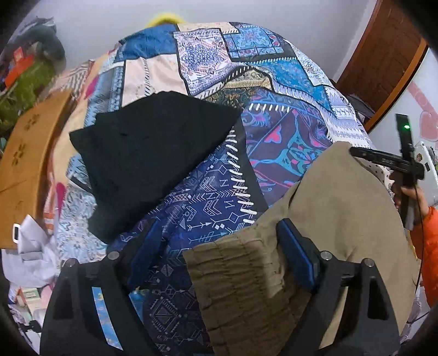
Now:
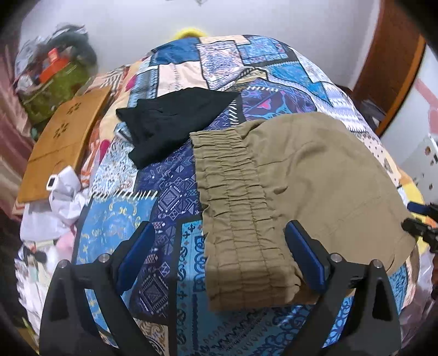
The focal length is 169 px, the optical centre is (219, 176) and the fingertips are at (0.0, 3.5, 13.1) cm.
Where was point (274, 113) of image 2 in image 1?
[287, 150]
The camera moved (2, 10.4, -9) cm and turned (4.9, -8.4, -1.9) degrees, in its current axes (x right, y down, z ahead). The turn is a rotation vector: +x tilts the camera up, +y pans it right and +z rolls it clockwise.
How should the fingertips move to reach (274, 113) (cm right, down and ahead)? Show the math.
In image 1: (287, 150)
Lens distortion: too large to triangulate
Estimated depth: about 28.9 cm
Right of the camera: about 10.2 cm
Down from the camera: about -11.8 cm
From the fingertips = (right, down, depth) - fingertips = (10.2, -11.8, 28.9) - (0.0, 3.5, 13.1) = (10.2, -15.3, 15.8) cm
Between the fingers? no
